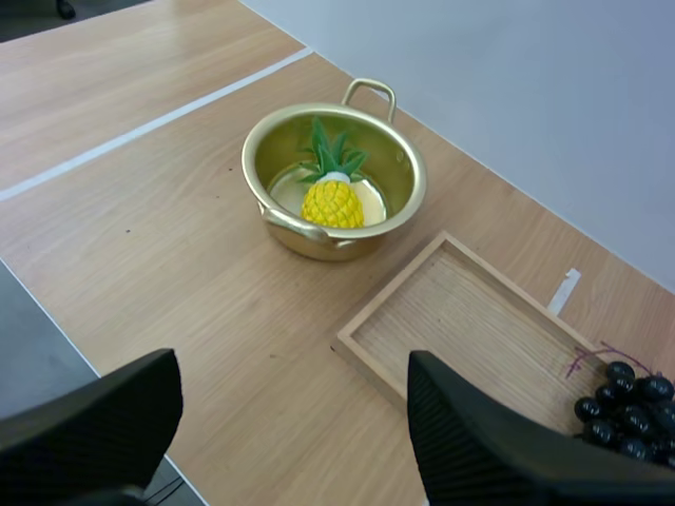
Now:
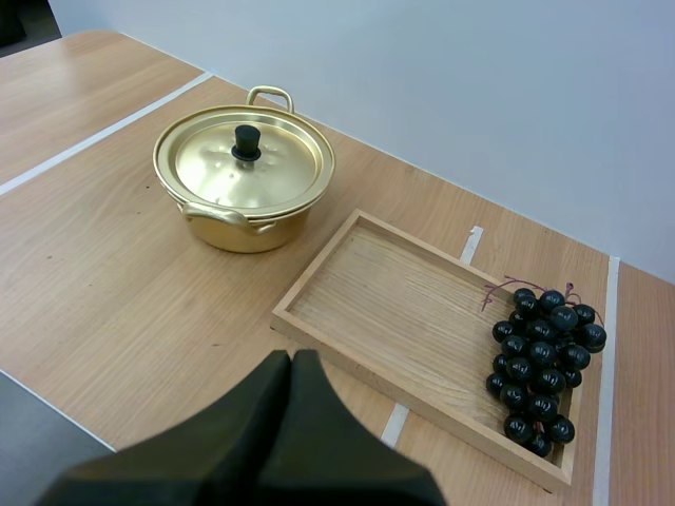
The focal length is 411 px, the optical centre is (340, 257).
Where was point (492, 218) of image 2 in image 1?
[593, 262]
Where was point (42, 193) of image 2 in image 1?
[131, 161]
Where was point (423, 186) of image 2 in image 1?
[520, 211]
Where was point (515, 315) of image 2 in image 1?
[604, 390]
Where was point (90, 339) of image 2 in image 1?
[153, 326]
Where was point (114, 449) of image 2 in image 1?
hidden
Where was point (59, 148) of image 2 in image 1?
[153, 114]
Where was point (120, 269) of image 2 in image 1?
[192, 255]
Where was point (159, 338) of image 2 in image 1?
[219, 338]
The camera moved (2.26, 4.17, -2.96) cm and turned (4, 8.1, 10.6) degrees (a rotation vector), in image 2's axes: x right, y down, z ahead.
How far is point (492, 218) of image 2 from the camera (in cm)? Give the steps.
Same point in image 1: (593, 262)
Lens distortion: small
Corrected for the turn = (593, 262) rotated by (-4, -8.1, -10.6) degrees = (518, 251)
Disparity in y = 251 - 218 = 33 px
Pixels from centre = 251 - 257 = -6 px
Depth = (focal length × move down - pixels from centre × move ahead) / disparity = (411 × 4.17 - (-6) × (-2.96)) / 33 = (1713.87 - 17.76) / 33 = 1696.11 / 33 = 51.4 cm
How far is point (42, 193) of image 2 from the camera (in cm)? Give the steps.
Same point in image 1: (131, 161)
Lens distortion: small
Corrected for the turn = (131, 161) rotated by (-4, -8.1, -10.6) degrees = (42, 232)
Disparity in y = 232 - 193 = 39 px
Pixels from centre = 232 - 257 = -25 px
Depth = (focal length × move down - pixels from centre × move ahead) / disparity = (411 × 4.17 - (-25) × (-2.96)) / 39 = (1713.87 - 74) / 39 = 1639.87 / 39 = 42.0 cm
